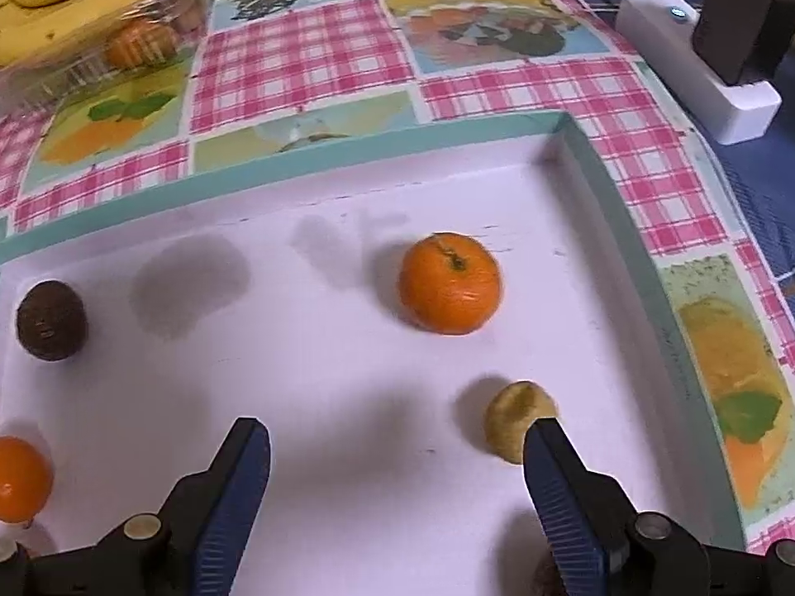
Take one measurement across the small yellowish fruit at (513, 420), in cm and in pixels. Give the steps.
True size ≈ 2.4 cm
Endpoints: (491, 450), (541, 386)
Apparent size = √((541 − 491)² + (450 − 386)²) = 81 px
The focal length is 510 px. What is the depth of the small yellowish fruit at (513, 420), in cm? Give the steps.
Distance = focal length × true size / apparent size = 510 × 2.4 / 81 = 15.1 cm
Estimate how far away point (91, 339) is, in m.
0.19
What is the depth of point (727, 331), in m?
0.17
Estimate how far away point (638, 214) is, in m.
0.20
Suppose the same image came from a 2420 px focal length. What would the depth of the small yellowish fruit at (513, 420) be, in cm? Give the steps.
Distance = focal length × true size / apparent size = 2420 × 2.4 / 81 = 71.7 cm
